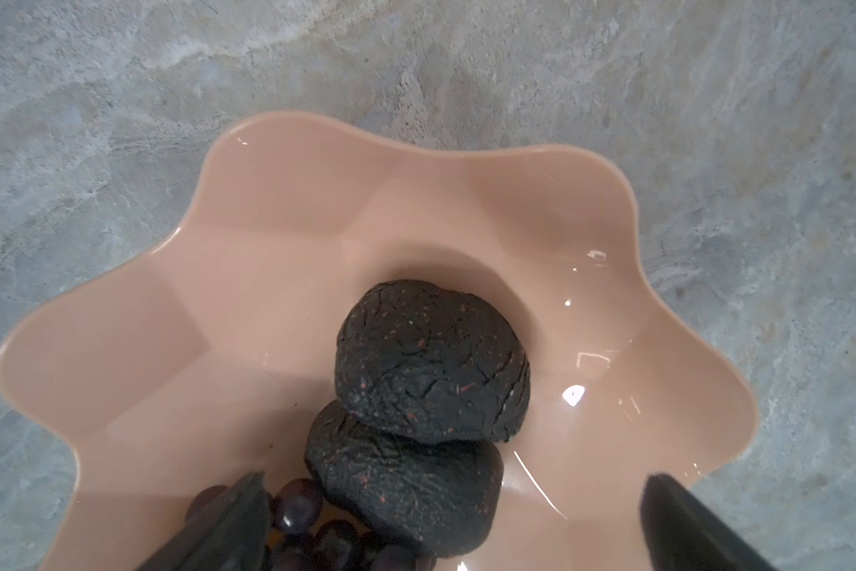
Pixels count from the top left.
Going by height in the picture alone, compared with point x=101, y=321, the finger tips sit lower.
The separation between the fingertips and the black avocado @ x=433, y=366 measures 4.6 centimetres.
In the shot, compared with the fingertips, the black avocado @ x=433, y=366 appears higher.
